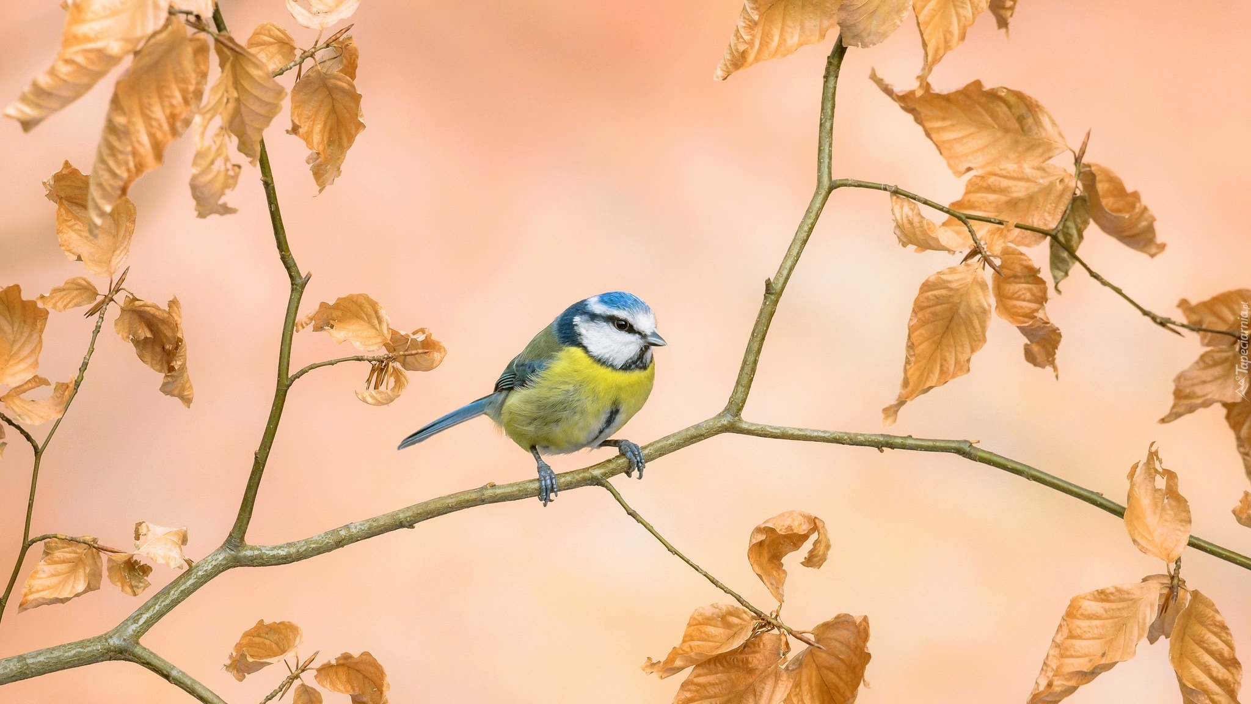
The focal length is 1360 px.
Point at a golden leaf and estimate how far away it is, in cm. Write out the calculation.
Position in the image: (146, 114)
Edge pixels: (89, 232), (184, 27)
Span in the image = √((184 - 89)² + (232 - 27)²) = 226 px
Physical span ≈ 7.8 cm
Distance from the camera = focal length · physical span / span in the image = 1360 · 7.8 / 226 = 46.9 cm
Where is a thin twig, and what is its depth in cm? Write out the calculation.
Position in the image: (705, 572)
Edge pixels: (600, 485), (824, 648)
Span in the image = √((824 - 600)² + (648 - 485)²) = 277 px
Physical span ≈ 11.6 cm
Distance from the camera = focal length · physical span / span in the image = 1360 · 11.6 / 277 = 57.0 cm
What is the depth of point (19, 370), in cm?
55.4
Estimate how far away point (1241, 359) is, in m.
0.559
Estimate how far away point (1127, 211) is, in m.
0.578
